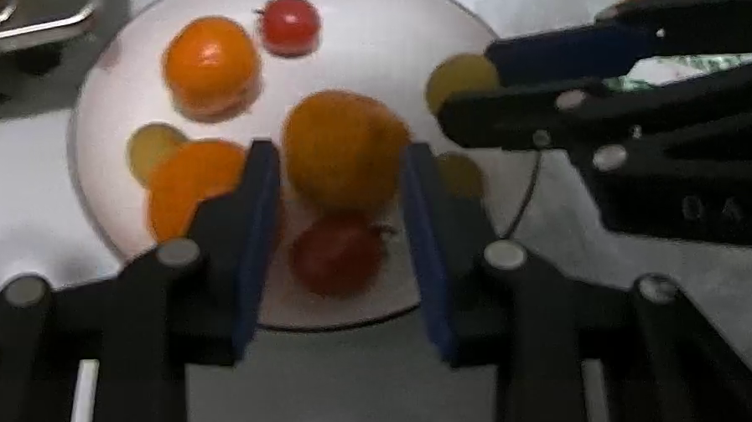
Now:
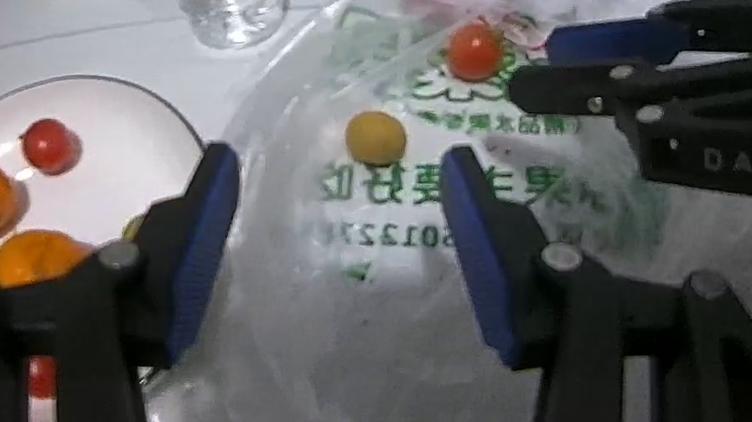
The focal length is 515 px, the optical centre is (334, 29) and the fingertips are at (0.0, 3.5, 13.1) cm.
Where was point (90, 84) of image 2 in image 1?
out of view
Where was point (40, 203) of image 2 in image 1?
[276, 87]
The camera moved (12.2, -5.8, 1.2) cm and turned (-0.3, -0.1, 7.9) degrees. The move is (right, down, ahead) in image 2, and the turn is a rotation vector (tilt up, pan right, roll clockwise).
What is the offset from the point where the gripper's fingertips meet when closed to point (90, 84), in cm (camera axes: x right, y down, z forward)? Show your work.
Same point in image 1: out of view, so can't triangulate
Depth by eye ≈ 23.9 cm
Right of the camera ≈ -12.4 cm
Down from the camera ≈ 2.8 cm
From the fingertips = (right, down, depth) − fingertips = (-12.4, 2.8, 23.9) − (0.0, 3.5, 13.1) = (-12.4, -0.7, 10.8) cm
Is that point where the fingertips would close? no
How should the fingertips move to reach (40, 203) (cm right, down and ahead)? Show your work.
Same point in image 1: (276, 87)
Lens distortion: too large to triangulate
Depth by eye ≈ 21.1 cm
Right of the camera ≈ -14.4 cm
Down from the camera ≈ 8.5 cm
From the fingertips = (right, down, depth) − fingertips = (-14.4, 8.5, 21.1) − (0.0, 3.5, 13.1) = (-14.4, 5.0, 8.0) cm
Is that point where the fingertips would close? no
